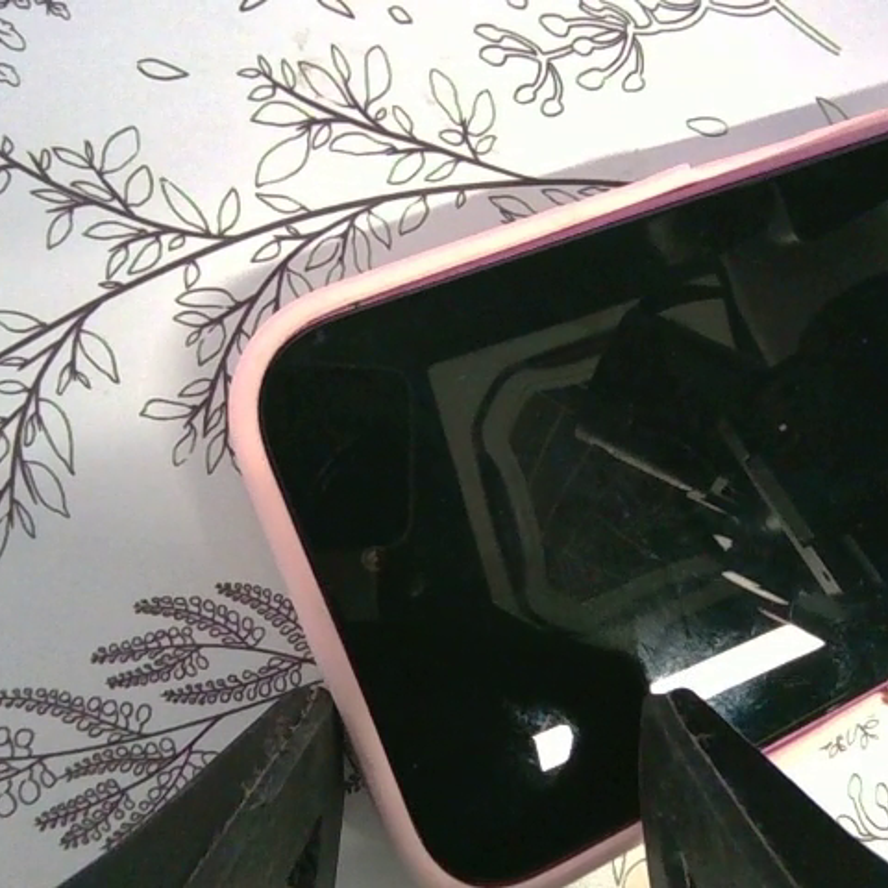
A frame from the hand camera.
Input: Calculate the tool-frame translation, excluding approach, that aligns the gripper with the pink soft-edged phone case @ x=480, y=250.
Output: Shift 0.002 metres to the left and 0.051 metres up.
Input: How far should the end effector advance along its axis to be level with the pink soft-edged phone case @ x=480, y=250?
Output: Close to 0.025 metres.
